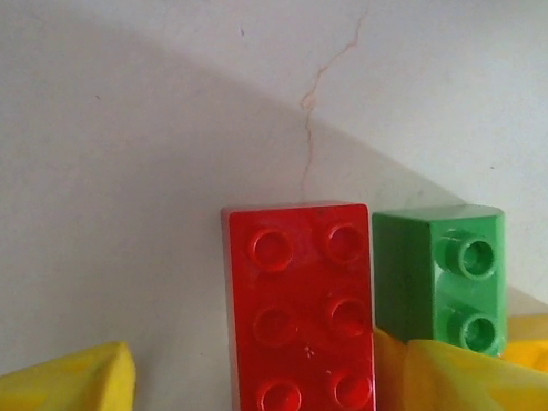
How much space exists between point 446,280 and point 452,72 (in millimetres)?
61

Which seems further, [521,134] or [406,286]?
[521,134]

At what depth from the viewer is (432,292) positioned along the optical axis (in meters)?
0.093

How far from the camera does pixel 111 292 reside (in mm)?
104

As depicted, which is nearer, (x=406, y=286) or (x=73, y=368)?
(x=73, y=368)

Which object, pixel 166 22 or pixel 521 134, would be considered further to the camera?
pixel 521 134

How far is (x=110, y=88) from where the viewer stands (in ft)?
0.334

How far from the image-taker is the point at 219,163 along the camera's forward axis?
4.27 inches

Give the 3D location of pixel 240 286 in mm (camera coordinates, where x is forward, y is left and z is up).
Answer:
(91, 7, -17)

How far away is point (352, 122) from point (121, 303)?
0.074 meters

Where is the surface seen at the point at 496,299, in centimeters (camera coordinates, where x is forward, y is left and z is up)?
(9.6, -4.8, -2.0)

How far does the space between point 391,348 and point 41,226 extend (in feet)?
0.289

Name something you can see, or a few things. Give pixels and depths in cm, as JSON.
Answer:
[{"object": "green brick", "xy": [443, 281], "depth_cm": 9.2}, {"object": "long red brick", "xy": [298, 324], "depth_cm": 9.4}]

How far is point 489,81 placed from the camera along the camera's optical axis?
0.407 feet

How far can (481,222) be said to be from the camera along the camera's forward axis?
9.6 centimetres

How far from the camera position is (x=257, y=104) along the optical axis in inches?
4.32

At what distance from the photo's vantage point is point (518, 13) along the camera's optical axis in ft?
0.410

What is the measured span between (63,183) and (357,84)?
3.06 inches
